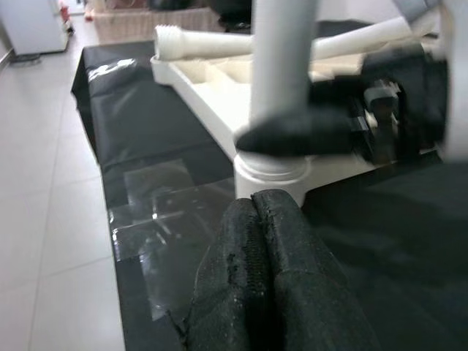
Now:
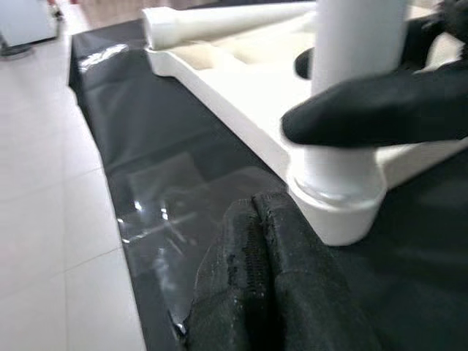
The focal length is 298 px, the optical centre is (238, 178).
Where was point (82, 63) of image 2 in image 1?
[90, 72]
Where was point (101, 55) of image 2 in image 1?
[110, 66]
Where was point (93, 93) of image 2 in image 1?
[98, 100]
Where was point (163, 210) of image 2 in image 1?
[153, 205]
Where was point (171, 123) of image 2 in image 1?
[169, 132]
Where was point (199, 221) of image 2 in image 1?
[185, 218]
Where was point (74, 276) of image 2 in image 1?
[51, 285]
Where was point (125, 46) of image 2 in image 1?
[134, 60]
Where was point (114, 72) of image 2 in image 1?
[120, 83]
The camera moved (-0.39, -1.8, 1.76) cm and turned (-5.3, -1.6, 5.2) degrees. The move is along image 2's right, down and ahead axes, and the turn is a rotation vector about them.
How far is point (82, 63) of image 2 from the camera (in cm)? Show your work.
Match in image 1: (90, 72)
Lens distortion: small
Corrected for the turn = (90, 72) rotated by (5.3, 1.6, -5.2) degrees = (85, 56)
Parallax in y = 56 - 63 = -7 px, too small to triangulate
Estimated depth: about 48.1 cm
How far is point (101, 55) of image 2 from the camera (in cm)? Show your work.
Match in image 1: (110, 66)
Lens distortion: small
Corrected for the turn = (110, 66) rotated by (5.3, 1.6, -5.2) degrees = (104, 47)
Parallax in y = 47 - 55 = -8 px, too small to triangulate
Estimated depth: about 48.8 cm
